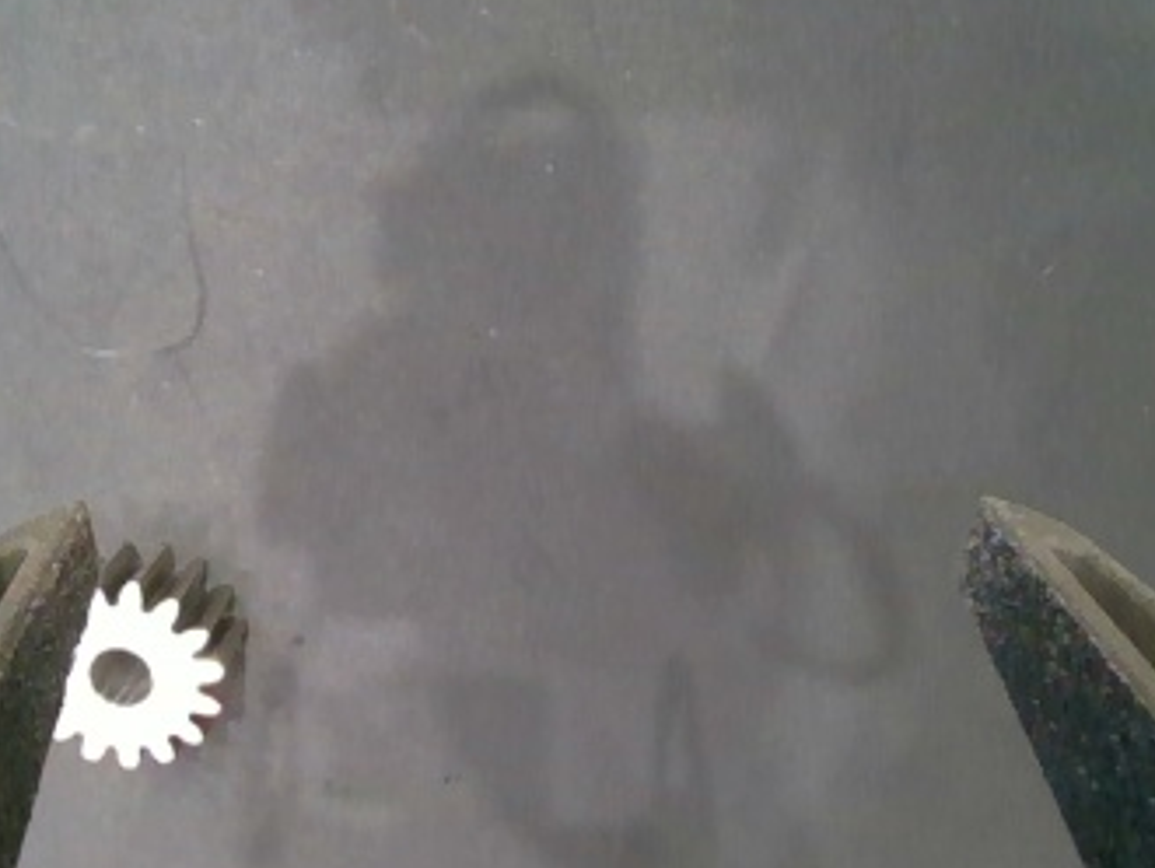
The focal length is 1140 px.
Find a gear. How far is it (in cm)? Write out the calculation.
Position in the image: (166, 635)
Opposite edges: (125, 765), (185, 567)
Span in the image = sqrt((185 - 125)**2 + (765 - 567)**2) = 207 px
Real span ~ 5.2 cm
Distance = focal length * real span / span in the image = 1140 * 5.2 / 207 = 28.6 cm
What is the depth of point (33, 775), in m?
0.11
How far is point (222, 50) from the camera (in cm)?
25.5
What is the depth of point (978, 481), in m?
0.28
